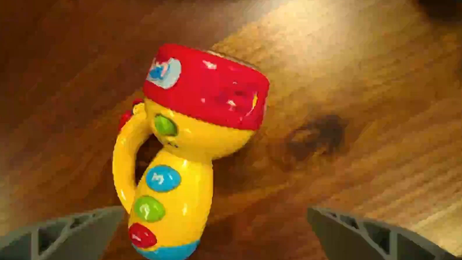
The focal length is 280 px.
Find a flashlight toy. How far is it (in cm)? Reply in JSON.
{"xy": [184, 151], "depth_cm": 16.9}
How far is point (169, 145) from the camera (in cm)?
17.2
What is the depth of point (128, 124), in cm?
19.8
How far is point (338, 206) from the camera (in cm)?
21.4
